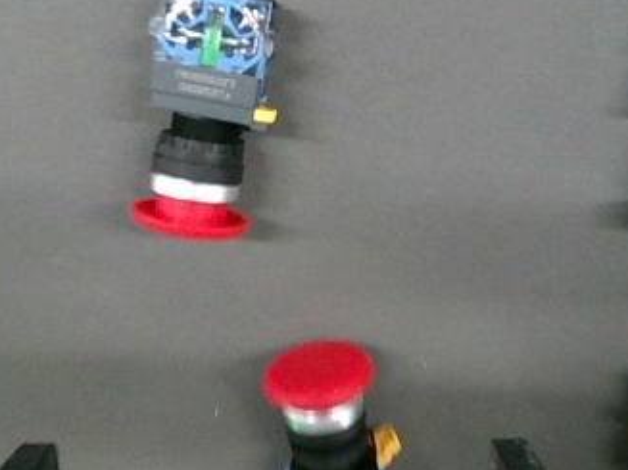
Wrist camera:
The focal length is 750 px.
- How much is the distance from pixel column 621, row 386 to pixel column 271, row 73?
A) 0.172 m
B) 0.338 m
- A
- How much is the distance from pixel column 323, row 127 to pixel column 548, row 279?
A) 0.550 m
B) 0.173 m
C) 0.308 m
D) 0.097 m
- D
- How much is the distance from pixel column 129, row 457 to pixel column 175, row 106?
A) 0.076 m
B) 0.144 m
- B
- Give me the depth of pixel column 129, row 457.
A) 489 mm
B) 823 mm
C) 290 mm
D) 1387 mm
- C
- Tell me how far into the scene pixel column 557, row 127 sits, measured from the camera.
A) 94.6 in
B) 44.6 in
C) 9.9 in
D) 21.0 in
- C
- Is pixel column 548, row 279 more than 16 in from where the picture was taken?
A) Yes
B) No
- B
